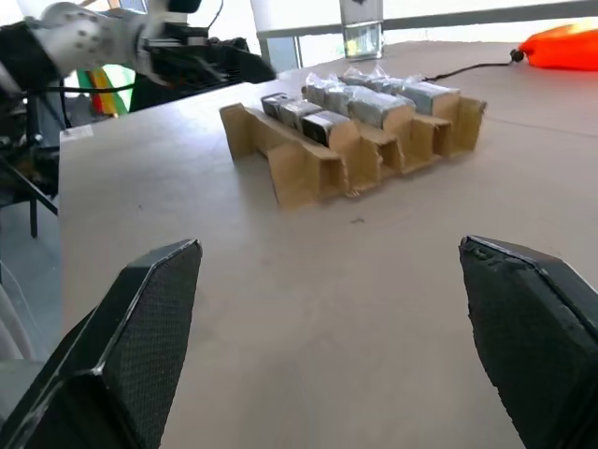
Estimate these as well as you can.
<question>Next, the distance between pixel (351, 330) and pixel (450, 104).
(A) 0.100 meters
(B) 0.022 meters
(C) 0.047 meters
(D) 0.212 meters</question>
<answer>D</answer>
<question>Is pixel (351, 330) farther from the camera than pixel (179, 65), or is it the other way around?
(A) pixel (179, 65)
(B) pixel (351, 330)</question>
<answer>A</answer>
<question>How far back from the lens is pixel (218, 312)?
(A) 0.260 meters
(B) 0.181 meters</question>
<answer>B</answer>
